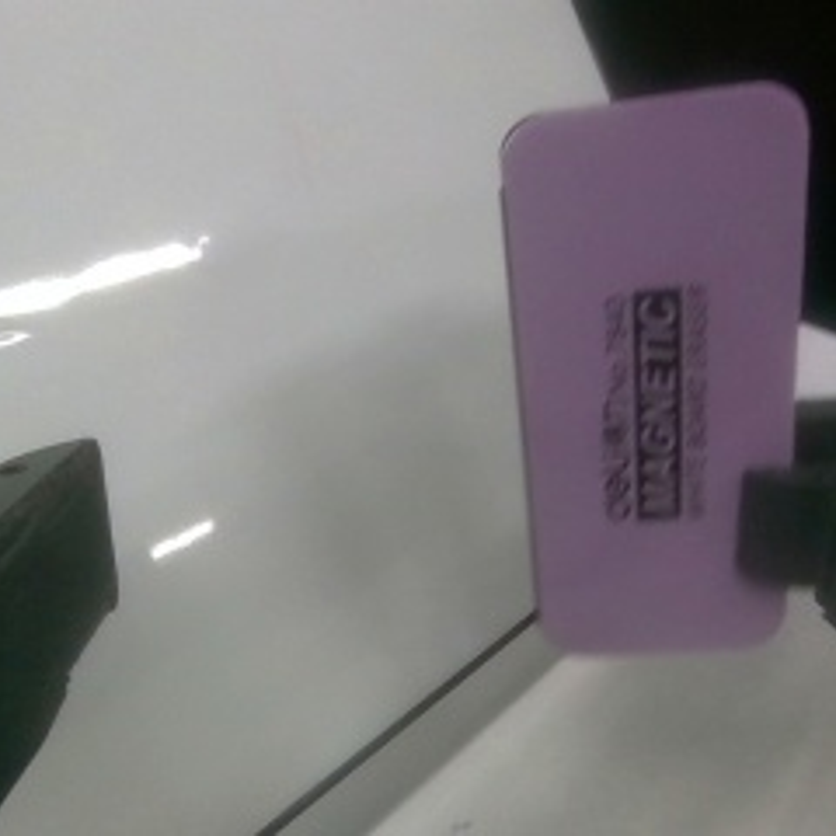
1. Let me know the depth of the purple eraser. In centimetres, please.
12.7 cm
2. What would a ruler say the purple eraser is, lengthwise? In centimetres, please.
10.5 cm
3. To pick up the purple eraser, how wide is it across? In centimetres, please.
4.9 cm
